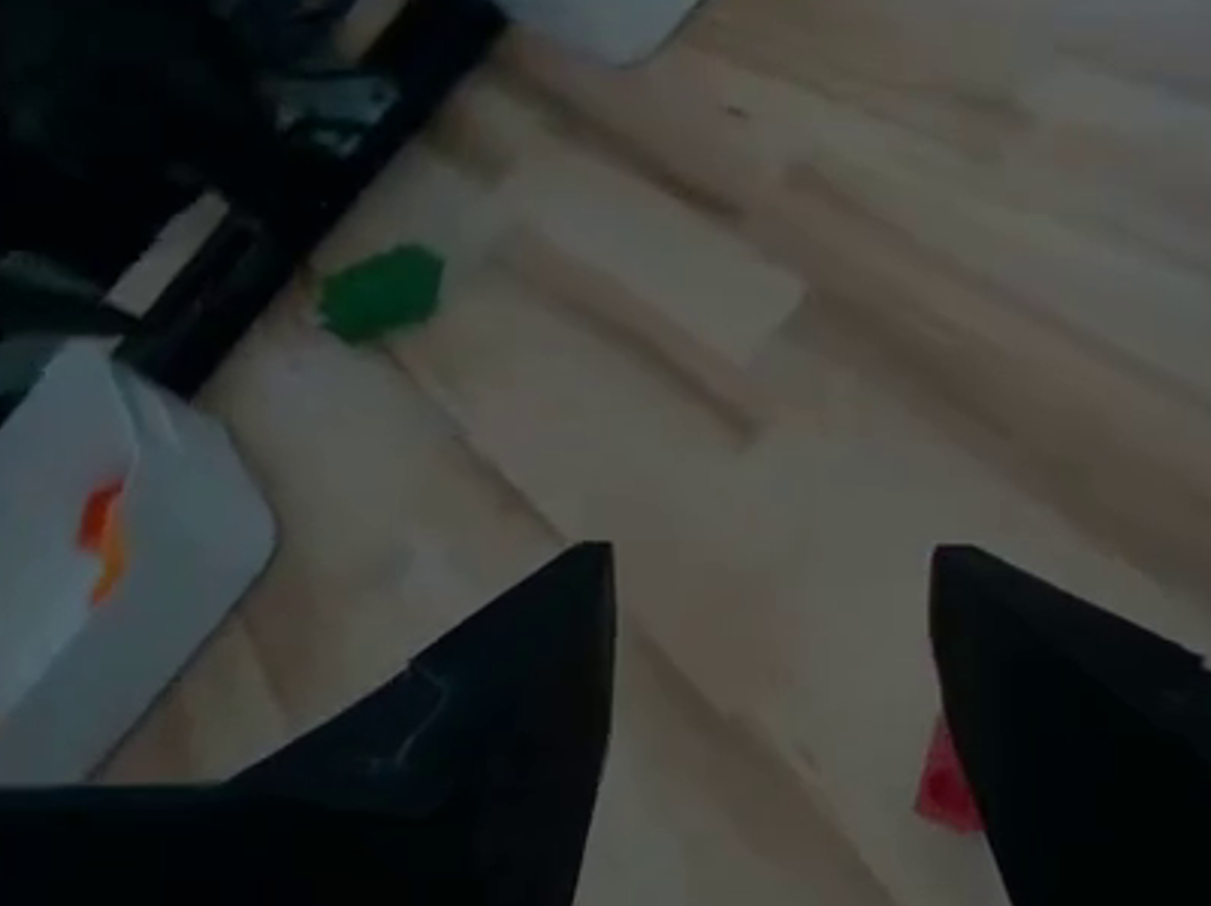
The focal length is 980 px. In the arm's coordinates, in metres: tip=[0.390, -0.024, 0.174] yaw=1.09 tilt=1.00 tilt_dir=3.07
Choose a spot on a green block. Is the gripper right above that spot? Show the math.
Green block: at (382, 297)
Going straight down, the gripper lands at: (1121, 797)
Gap right in the picture ≈ -0.286 m
Gap up in the picture ≈ 0.249 m
Picture right, in the arm's axes = (cos(yaw), sin(yaw)) = (cos(1.09), sin(1.09)) = (0.462, 0.887)
Picture up, in the arm's axes = (-sin(yaw), cos(yaw)) = (-0.887, 0.462)
Move = gap right × picture right + gap up × picture up = -0.286 × (0.462, 0.887) + 0.249 × (-0.887, 0.462) = (-0.353, -0.139) m
Target = tip + move = (0.390, -0.024) + (-0.353, -0.139) = (0.037, -0.163) m
Length of the move = √((-0.353)² + (-0.139)²) = 0.379 m
Lined up (within 0.02 m)? 0.379 ≥ 0.02, so no
